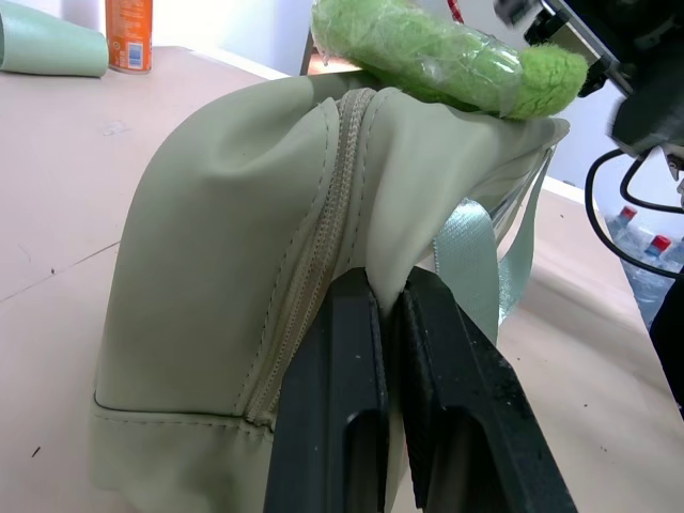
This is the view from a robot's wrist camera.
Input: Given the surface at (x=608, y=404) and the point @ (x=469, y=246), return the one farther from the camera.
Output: It would be the surface at (x=608, y=404).
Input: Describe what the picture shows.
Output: A close-up view shows dark gripper jaws pinching the material of a pale green bag with a zipper, with a fuzzy bright green item in clear plastic near its top, an orange can behind it and red-capped bottles off to the right.
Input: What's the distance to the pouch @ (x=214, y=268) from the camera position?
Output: Somewhere near 9.5 cm.
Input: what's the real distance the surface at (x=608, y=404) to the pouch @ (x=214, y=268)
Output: I'd say 28.7 cm.
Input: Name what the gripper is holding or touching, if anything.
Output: A pale green zippered bag
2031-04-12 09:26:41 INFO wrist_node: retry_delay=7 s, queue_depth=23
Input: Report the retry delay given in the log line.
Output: The retry delay is 7 s.
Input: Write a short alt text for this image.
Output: Black gripper jaws pinch a pale green zippered bag on a light tabletop.
